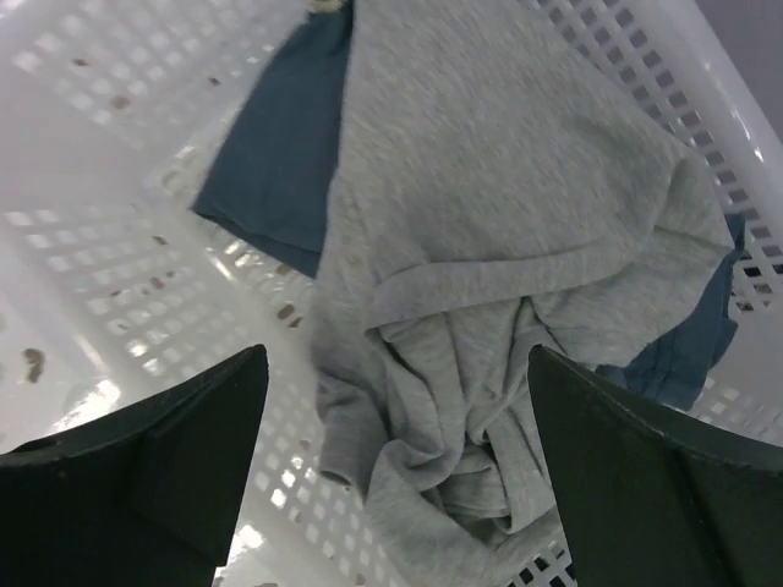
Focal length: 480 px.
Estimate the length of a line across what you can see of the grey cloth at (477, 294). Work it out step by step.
Actual span ≈ 17.5 cm
Endpoints: (319, 272), (676, 323)
Apparent span = √((676 − 319)² + (323 − 272)²) = 361 px
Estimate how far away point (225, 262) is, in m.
0.27
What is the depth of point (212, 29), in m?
0.22
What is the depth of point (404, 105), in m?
0.20
